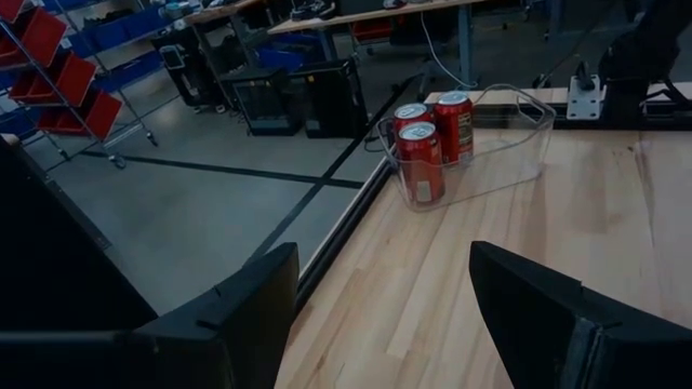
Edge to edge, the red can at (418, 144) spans 6.3 cm.
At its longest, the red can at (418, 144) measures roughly 12.5 cm.
